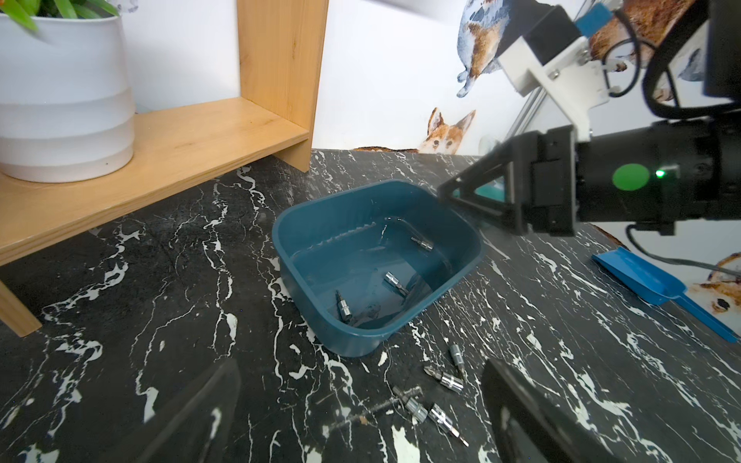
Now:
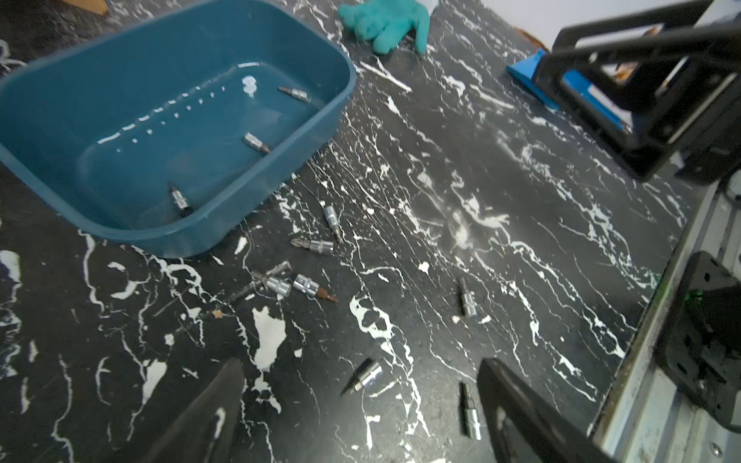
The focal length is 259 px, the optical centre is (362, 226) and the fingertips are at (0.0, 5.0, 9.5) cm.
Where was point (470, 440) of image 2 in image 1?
out of view
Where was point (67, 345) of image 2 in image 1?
[255, 407]
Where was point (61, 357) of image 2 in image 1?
[249, 417]
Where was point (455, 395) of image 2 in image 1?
out of view
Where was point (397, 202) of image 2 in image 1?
[511, 357]
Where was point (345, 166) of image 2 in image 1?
[463, 311]
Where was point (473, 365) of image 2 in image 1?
out of view
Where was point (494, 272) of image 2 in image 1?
out of view
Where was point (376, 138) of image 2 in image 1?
[486, 293]
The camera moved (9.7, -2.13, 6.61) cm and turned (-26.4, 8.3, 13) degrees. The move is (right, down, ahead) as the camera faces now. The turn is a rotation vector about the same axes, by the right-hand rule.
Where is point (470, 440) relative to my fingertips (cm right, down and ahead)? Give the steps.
Same point in image 1: out of view, so can't triangulate
Depth by eye ≈ 19.5 cm
Right of the camera ≈ 8.1 cm
Down from the camera ≈ 15.2 cm
From the fingertips = (right, down, depth) − fingertips = (8.1, 15.2, 19.5) − (0.0, 5.0, 9.5) = (8.1, 10.2, 10.0) cm
Would closing now pinch that exact spot? no
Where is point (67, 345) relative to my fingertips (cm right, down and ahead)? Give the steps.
Same point in image 1: (255, 407)
Lens distortion: small
With the camera's turn undone = (255, 407) rotated by (26.4, -8.3, -13) degrees = (260, 290)
Disparity in x = 260 − 67 = 193 px
Pixels from centre = 260 − 362 = -102 px
Depth = (focal length × move right − pixels from centre × move ahead) / disparity = (259 × 9.7 − (-102) × 6.61) / 193 = (2512.3 − (-674.22)) / 193 = 3186.52 / 193 = 16.5 cm
Right of the camera ≈ -18.8 cm
Down from the camera ≈ 7.2 cm
From the fingertips = (right, down, depth) − fingertips = (-18.8, 7.2, 16.5) − (0.0, 5.0, 9.5) = (-18.8, 2.2, 7.0) cm
Would closing now pinch that exact spot? no
